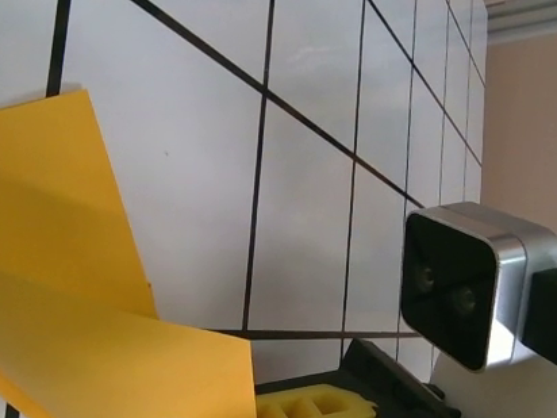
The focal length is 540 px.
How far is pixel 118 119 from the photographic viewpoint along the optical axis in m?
0.154

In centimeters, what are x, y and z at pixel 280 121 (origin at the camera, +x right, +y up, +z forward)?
(0.0, 3.8, 23.7)

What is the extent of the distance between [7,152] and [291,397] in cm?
10.8

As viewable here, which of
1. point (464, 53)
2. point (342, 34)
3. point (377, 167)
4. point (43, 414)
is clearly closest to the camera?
point (43, 414)

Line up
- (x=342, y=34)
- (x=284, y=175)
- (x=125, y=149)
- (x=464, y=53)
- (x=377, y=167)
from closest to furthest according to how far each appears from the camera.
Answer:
(x=125, y=149), (x=284, y=175), (x=342, y=34), (x=377, y=167), (x=464, y=53)

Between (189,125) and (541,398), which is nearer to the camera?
(541,398)

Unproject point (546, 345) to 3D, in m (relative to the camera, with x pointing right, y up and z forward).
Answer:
(0.073, -0.037, 0.147)

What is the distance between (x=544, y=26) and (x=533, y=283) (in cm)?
69.5

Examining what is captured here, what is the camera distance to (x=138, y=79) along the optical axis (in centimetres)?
16.2

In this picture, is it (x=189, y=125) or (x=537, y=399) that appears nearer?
(x=537, y=399)

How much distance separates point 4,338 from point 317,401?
0.097 metres

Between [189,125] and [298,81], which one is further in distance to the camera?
[298,81]

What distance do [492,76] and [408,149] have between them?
0.424m

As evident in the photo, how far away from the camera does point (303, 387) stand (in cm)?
17.1

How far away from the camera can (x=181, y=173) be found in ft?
0.585

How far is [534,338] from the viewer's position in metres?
0.150

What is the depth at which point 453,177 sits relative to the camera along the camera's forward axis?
532 millimetres

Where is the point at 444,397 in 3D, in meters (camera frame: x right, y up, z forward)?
(0.058, -0.066, 0.186)

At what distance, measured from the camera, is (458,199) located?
1.823 feet

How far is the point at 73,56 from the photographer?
0.141 metres

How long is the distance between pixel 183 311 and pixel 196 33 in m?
0.096

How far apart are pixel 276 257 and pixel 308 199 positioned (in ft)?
0.136

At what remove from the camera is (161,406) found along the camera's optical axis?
0.400ft
